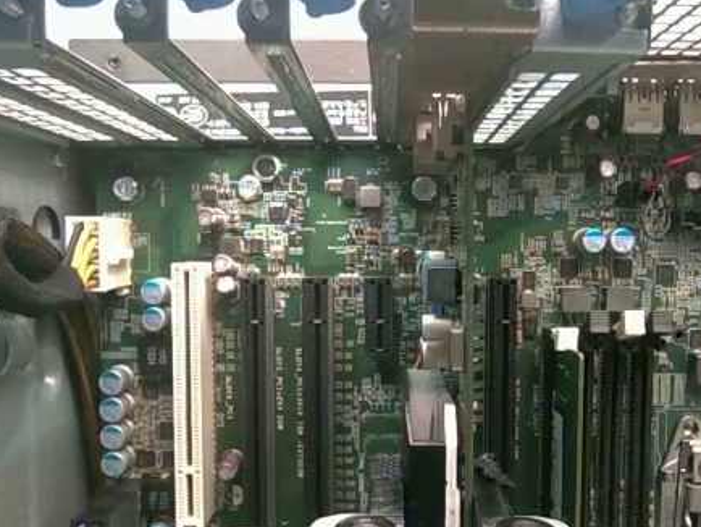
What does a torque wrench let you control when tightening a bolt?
How tightly it is turned
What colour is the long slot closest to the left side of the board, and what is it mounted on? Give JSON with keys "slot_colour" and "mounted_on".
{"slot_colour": "white", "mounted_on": "green circuit board"}
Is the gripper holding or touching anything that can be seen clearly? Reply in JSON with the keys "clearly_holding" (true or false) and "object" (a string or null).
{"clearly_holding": false, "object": null}
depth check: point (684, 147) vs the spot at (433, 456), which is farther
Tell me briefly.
I'd go with point (684, 147).
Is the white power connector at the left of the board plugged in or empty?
It is plugged in, with yellow wires running into it.
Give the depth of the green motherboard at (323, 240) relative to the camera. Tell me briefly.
The green motherboard at (323, 240) sits about 21.7cm away.
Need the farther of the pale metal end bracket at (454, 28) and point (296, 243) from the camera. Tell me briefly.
Point (296, 243) is further.
